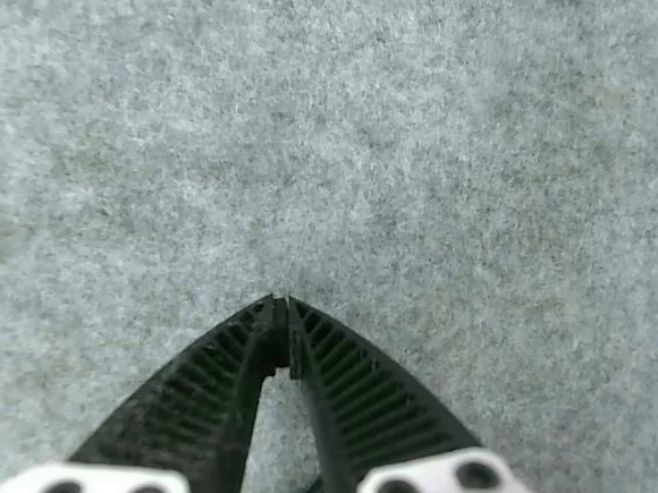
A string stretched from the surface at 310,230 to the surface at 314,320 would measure 2.6 cm.
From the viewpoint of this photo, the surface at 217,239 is 13.1 cm away.
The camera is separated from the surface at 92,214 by 12.9 cm.
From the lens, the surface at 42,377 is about 12.7 cm away.
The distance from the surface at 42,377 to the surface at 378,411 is 8.7 cm.
